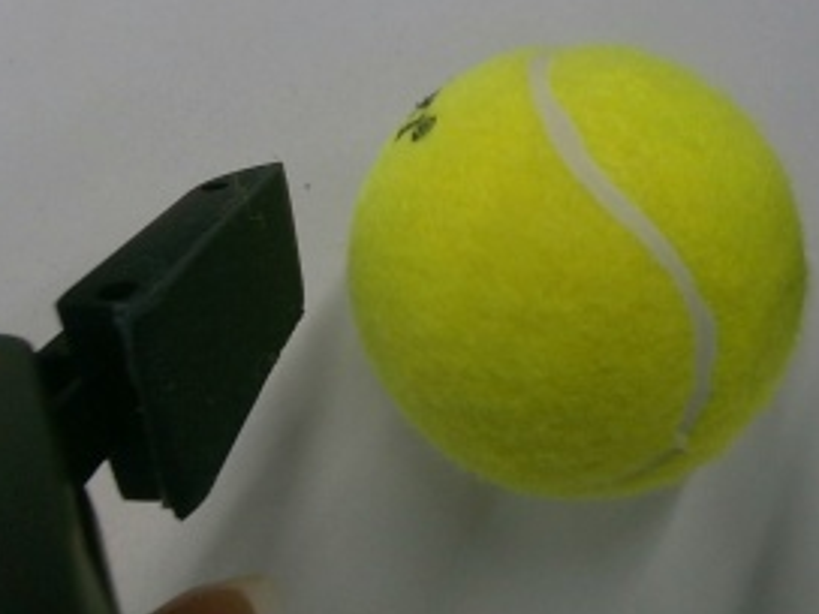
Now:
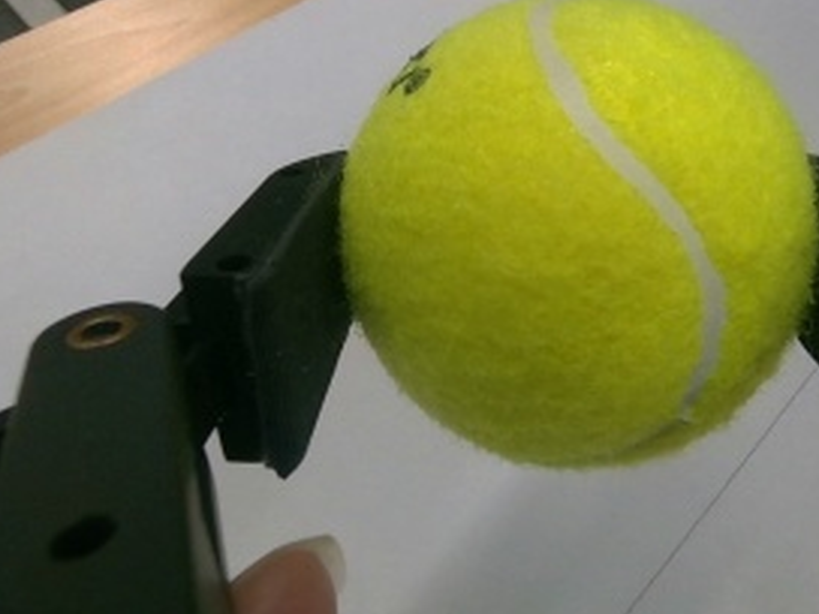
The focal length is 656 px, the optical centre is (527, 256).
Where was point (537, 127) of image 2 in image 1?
moved
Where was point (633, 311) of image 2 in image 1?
moved
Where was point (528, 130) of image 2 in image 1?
moved
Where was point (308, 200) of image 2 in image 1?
on the gripper
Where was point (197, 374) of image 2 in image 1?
on the gripper
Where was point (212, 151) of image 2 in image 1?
out of view
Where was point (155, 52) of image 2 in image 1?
out of view
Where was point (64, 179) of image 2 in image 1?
out of view
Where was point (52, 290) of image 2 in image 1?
out of view
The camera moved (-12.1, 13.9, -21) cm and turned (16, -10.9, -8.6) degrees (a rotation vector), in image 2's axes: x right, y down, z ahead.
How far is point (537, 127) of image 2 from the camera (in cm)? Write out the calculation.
Match in image 1: it moved, so can't triangulate
Depth ≈ 6.1 cm
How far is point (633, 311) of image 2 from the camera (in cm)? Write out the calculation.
Match in image 1: it moved, so can't triangulate
Depth ≈ 6.2 cm
